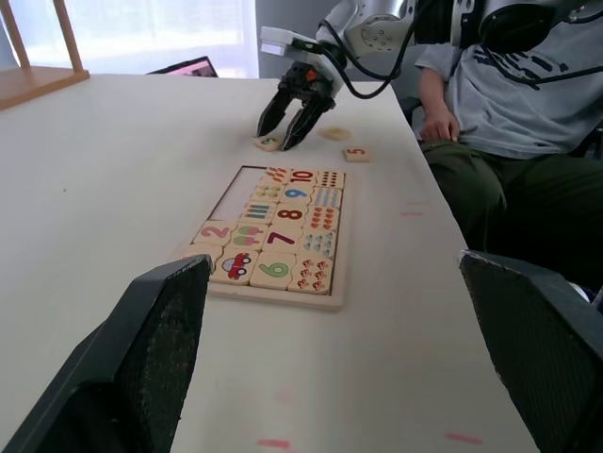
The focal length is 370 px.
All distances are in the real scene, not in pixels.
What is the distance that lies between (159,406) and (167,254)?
22.5 cm

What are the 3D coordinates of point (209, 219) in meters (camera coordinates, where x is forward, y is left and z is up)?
(0.319, 0.079, 0.006)

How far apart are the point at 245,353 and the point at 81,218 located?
0.679 feet

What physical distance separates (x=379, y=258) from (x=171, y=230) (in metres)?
0.168

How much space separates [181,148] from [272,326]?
0.299m

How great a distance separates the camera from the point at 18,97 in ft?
1.913

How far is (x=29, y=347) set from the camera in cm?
20.7

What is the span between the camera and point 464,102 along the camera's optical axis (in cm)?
98.8

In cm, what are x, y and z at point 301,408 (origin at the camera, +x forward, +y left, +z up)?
(18.2, 0.1, -9.0)

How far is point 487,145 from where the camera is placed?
3.104ft

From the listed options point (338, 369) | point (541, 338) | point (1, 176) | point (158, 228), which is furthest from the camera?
point (1, 176)

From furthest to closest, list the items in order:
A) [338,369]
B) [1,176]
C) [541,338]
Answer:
[1,176]
[338,369]
[541,338]

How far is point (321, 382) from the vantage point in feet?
0.637

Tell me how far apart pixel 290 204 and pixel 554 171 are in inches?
26.93

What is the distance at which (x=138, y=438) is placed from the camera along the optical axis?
6.1 cm

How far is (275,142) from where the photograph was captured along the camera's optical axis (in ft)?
1.501

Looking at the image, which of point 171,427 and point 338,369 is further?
point 338,369

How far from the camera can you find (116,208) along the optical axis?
13.10 inches

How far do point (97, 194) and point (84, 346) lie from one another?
0.335 m

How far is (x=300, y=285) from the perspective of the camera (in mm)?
246

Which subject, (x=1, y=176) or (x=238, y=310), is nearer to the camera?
(x=238, y=310)

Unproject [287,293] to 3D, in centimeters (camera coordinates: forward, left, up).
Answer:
(24.4, 0.9, -4.4)

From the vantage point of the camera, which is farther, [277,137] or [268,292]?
[277,137]
